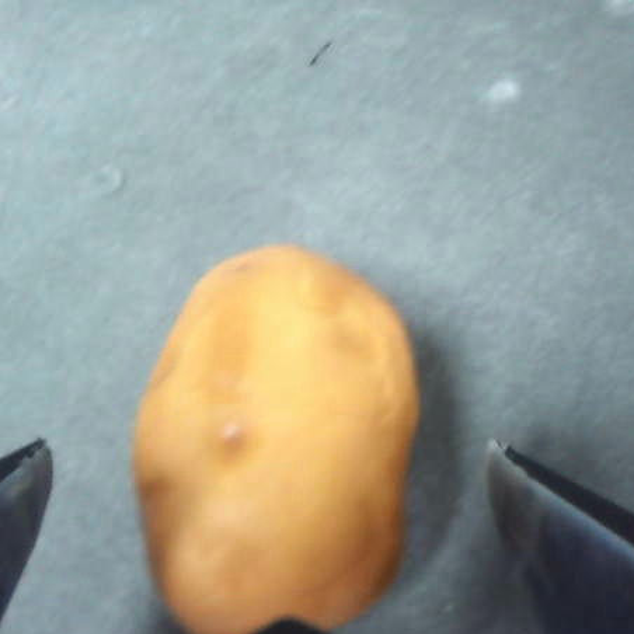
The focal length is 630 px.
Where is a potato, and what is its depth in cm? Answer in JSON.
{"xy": [277, 442], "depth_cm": 12.2}
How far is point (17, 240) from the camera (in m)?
0.236
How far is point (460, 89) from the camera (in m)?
0.246
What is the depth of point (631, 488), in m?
0.159
